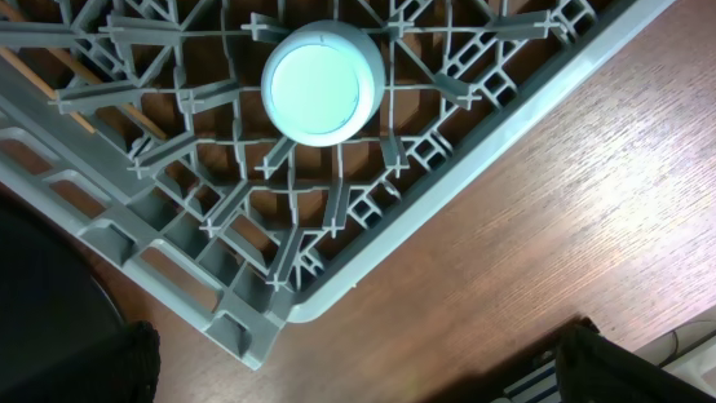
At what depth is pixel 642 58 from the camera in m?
0.30

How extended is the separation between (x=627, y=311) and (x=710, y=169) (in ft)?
0.46

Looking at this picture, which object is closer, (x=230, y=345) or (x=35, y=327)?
(x=230, y=345)

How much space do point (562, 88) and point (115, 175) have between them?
32.3 centimetres

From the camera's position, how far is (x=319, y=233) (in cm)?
33.8

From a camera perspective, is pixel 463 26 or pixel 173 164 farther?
pixel 173 164

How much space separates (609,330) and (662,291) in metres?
0.06

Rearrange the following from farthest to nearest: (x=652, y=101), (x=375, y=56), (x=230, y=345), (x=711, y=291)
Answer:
(x=711, y=291)
(x=652, y=101)
(x=230, y=345)
(x=375, y=56)

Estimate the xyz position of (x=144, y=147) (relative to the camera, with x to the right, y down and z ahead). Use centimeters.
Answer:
(-16.5, -4.2, 32.1)

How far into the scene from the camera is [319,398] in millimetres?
424

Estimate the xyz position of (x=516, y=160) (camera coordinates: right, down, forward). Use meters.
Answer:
(0.125, -0.032, 0.331)

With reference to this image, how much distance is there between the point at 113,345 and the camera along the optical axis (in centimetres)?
8.0

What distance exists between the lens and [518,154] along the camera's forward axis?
1.079 ft

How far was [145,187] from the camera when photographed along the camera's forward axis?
315 millimetres

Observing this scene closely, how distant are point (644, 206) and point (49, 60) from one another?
0.47 metres

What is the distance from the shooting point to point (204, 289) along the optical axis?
12.18 inches

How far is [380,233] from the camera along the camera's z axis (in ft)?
1.09

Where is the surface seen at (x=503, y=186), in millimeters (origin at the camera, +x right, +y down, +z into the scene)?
(117, -12, 339)

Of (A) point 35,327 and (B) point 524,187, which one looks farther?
(A) point 35,327

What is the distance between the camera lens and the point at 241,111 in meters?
0.31

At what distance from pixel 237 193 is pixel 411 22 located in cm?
17.9

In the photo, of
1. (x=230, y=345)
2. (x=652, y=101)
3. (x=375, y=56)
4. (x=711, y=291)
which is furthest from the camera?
(x=711, y=291)

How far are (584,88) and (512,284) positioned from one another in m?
0.17
